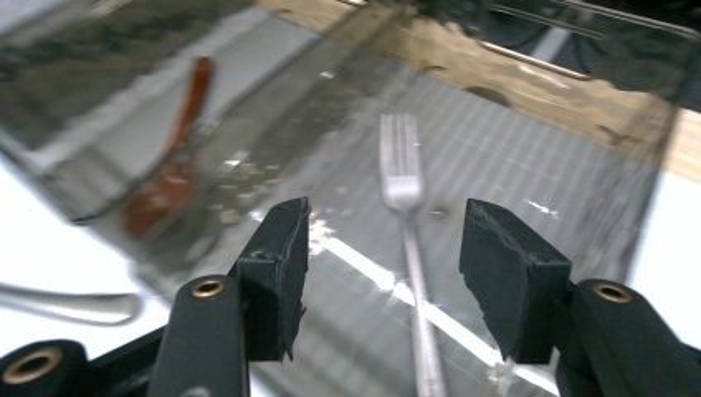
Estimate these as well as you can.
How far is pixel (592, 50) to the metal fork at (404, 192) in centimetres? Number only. 14.9
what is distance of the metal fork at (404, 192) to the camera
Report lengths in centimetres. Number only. 23.2
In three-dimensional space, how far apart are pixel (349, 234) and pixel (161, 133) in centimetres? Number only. 17.3
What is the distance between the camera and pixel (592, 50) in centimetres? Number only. 22.5
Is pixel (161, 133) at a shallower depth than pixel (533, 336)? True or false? False.
